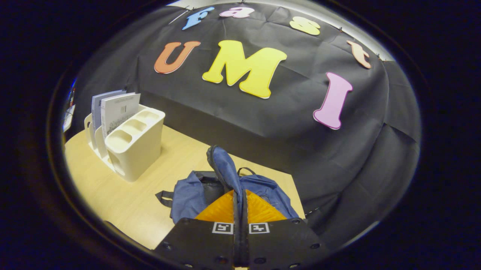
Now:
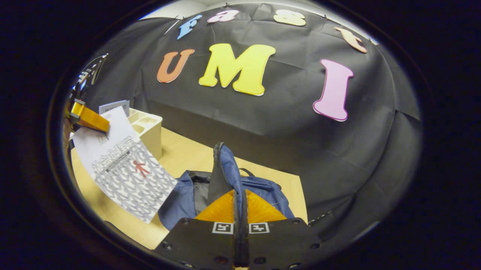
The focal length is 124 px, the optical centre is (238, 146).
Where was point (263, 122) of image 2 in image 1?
[266, 124]
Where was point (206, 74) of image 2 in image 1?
[212, 70]
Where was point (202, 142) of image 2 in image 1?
[201, 140]
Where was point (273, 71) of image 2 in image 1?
[281, 76]
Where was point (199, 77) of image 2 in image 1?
[203, 71]
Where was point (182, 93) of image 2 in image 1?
[182, 87]
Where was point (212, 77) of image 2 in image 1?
[217, 73]
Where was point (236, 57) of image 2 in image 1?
[246, 57]
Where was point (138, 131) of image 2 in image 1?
[139, 128]
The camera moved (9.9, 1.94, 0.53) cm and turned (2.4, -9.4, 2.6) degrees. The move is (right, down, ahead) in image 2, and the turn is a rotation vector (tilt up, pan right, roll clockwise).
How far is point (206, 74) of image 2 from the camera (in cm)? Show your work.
Match in image 1: (212, 70)
Lens distortion: too large to triangulate
Depth by eye ≈ 51.8 cm
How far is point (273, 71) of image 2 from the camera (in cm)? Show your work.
Match in image 1: (281, 76)
Lens distortion: too large to triangulate
Depth by eye ≈ 41.5 cm
